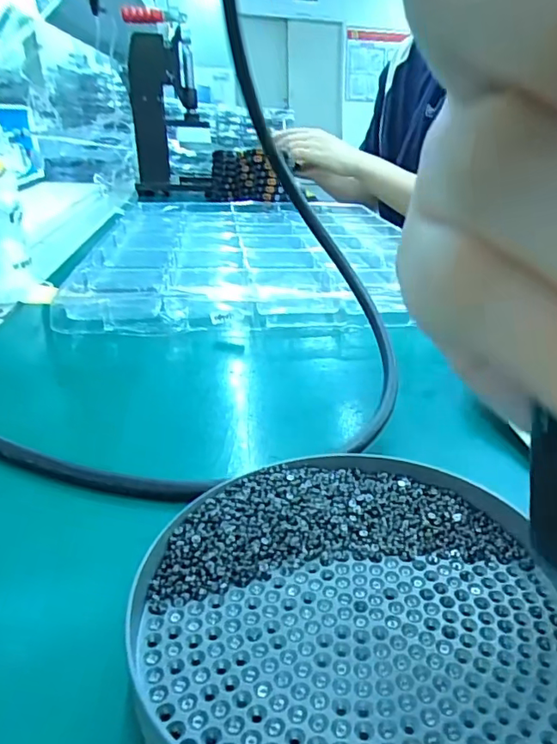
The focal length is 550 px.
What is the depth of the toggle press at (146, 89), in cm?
86.5
